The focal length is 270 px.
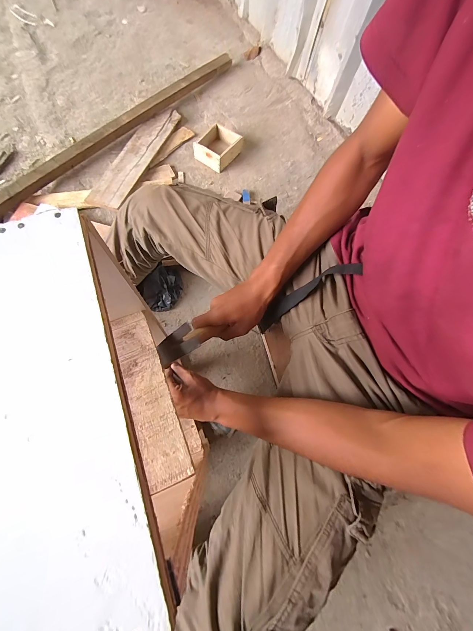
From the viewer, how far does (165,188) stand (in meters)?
0.489

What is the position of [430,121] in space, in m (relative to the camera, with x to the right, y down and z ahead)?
(0.151, -0.154, 0.208)

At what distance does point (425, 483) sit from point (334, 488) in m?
0.152

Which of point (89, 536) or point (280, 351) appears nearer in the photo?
point (89, 536)

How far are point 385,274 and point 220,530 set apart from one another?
0.411 meters

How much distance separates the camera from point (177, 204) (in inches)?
19.02

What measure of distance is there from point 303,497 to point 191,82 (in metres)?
1.360

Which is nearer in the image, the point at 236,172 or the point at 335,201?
the point at 335,201

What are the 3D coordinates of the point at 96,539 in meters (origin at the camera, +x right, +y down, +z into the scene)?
(-0.063, 0.097, 0.126)

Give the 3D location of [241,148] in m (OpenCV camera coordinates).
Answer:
(0.012, -0.615, 0.927)

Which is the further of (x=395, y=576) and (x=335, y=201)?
(x=395, y=576)

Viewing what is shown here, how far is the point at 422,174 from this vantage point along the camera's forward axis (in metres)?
0.226

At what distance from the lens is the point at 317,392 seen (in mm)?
415

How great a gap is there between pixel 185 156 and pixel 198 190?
0.563 m

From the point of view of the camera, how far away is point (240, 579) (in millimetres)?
373

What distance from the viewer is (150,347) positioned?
339mm

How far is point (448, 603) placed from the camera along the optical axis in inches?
23.71

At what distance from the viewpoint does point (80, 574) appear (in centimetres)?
12.2

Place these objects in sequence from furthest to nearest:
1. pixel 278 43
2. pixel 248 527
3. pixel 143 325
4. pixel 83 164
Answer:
1. pixel 278 43
2. pixel 83 164
3. pixel 248 527
4. pixel 143 325

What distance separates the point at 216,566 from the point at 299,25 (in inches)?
61.06

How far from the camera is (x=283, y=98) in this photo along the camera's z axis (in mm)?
1068

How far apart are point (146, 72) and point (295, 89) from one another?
67.0 centimetres

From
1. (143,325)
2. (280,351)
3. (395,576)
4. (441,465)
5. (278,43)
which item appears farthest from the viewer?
(278,43)
